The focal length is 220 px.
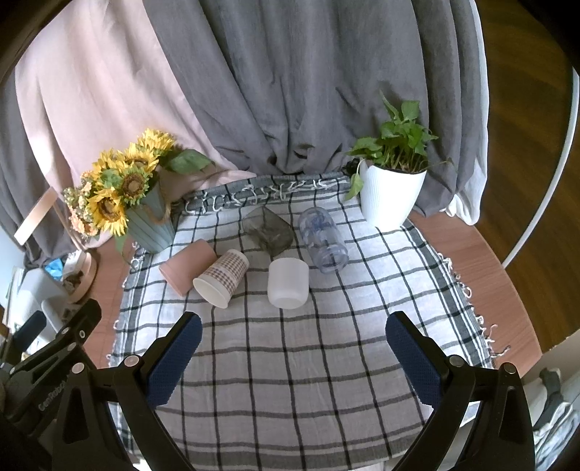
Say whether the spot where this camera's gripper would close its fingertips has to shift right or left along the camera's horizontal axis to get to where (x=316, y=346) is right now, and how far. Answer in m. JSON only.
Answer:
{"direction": "right", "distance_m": 0.035}

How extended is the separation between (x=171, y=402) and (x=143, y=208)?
369 millimetres

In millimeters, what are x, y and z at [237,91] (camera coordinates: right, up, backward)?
(-108, 309, -349)

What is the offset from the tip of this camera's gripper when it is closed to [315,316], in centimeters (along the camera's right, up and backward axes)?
(3.5, -7.5, -22.2)

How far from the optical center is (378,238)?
45.0 centimetres

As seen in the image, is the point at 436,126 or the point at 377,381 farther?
the point at 436,126

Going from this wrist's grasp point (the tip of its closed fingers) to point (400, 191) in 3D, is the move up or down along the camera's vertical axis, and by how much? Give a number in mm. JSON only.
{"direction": "up", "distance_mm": 143}

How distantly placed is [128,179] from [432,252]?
0.602 metres

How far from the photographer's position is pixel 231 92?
13.60 inches

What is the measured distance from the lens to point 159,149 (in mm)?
358

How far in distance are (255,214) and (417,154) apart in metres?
0.377

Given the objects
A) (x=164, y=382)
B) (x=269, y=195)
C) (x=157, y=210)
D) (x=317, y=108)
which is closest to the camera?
(x=164, y=382)

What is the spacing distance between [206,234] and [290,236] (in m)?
0.214

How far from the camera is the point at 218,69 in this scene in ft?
0.983

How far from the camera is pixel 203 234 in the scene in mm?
509

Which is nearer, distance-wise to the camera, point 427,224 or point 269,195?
point 427,224

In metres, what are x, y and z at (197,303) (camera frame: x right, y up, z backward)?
(-0.180, -0.102, -0.384)

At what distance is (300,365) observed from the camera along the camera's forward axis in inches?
11.81

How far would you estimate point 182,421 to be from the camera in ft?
0.781

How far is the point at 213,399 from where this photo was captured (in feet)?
0.877

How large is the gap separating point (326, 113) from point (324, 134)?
5.3 centimetres

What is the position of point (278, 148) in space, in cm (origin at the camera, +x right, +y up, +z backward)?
(-3.3, 23.8, -49.1)

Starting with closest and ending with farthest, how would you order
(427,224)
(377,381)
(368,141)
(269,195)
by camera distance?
1. (377,381)
2. (368,141)
3. (427,224)
4. (269,195)

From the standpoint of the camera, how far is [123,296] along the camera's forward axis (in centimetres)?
40.1

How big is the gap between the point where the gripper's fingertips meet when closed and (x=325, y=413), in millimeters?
231

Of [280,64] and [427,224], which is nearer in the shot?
[280,64]

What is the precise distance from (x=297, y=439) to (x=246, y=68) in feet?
2.056
